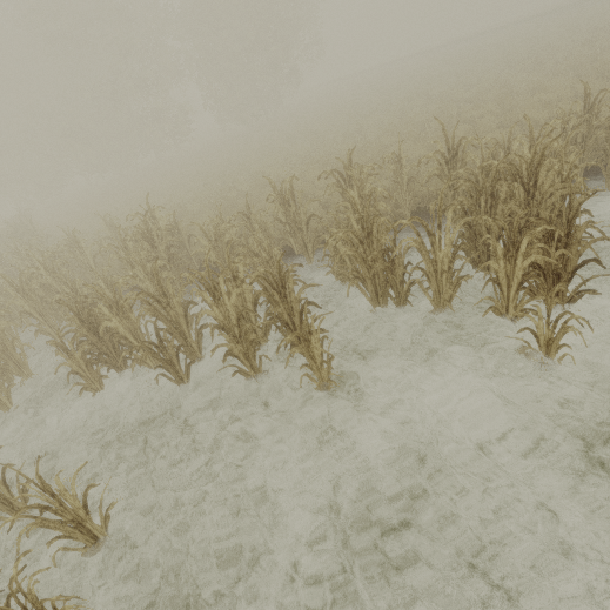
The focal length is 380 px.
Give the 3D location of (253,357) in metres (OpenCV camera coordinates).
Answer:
(-0.74, 0.74, 5.26)

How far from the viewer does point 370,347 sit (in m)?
5.62

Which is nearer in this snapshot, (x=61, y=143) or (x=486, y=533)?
(x=486, y=533)

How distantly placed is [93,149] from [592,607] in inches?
1316

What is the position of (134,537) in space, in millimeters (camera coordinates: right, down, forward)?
(-1932, 2619, 4211)

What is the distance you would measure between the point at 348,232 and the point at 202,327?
287 cm

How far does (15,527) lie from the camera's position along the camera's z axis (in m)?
4.70

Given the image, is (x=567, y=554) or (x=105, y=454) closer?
(x=567, y=554)

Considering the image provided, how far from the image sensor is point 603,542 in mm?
3254

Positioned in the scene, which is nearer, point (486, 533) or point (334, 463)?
point (486, 533)

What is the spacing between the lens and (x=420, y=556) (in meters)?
3.46

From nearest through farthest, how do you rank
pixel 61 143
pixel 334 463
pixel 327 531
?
pixel 327 531 < pixel 334 463 < pixel 61 143

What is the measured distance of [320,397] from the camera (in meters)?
5.12

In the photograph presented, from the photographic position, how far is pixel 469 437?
420 centimetres

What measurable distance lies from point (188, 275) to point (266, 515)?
3.09 metres

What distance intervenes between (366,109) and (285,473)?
2147cm

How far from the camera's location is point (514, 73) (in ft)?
52.4

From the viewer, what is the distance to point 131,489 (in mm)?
4718

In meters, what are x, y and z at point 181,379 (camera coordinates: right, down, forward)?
(-1.91, 1.14, 5.72)

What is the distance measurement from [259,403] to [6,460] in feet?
13.8

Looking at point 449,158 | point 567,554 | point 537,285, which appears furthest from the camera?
point 449,158

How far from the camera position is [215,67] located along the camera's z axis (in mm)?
27283
